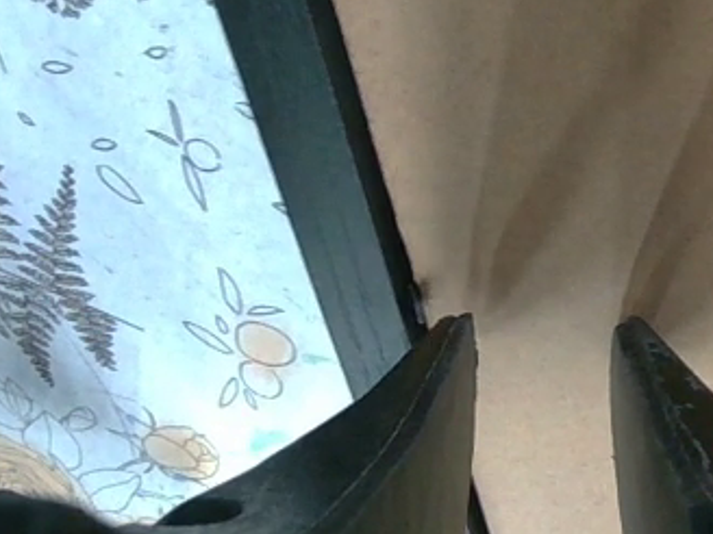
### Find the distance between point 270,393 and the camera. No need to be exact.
203 mm

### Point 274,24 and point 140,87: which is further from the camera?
Point 140,87

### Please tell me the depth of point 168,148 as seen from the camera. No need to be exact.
177 mm

